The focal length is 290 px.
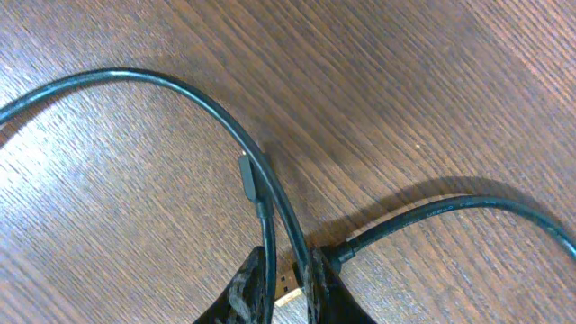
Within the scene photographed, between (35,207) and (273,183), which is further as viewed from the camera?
(35,207)

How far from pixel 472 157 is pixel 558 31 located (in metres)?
0.07

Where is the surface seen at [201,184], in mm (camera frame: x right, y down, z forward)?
(-40, 11, 139)

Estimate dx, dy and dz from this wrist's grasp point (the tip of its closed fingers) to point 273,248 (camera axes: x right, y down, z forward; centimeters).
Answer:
(-0.5, 0.5, 3.7)

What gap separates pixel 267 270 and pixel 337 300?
0.07 m

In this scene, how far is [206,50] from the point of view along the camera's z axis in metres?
0.14

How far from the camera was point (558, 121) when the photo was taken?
132 mm

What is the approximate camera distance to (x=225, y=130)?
0.454 feet

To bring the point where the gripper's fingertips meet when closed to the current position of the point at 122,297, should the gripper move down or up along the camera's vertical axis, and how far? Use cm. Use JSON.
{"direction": "down", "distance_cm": 3.2}

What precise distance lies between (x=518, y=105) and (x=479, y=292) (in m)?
0.09

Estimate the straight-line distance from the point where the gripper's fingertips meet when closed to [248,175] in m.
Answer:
0.04

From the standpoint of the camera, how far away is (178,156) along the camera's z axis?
0.458ft

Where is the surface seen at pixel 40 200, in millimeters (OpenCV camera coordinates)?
(-121, 19, 142)

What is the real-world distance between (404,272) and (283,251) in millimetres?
57

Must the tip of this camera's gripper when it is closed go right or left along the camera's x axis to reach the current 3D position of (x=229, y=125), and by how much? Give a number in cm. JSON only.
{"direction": "left", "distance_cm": 2.5}

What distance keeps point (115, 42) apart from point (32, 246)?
0.355 feet

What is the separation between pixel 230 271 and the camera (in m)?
0.14

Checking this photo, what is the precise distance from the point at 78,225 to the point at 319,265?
127 millimetres

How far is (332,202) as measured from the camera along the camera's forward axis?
5.39 inches

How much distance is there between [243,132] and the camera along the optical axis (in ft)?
0.42

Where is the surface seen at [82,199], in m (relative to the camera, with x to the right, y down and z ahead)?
(-0.099, 0.019, 0.142)

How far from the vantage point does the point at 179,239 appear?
14.0 centimetres

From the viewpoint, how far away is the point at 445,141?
134 millimetres
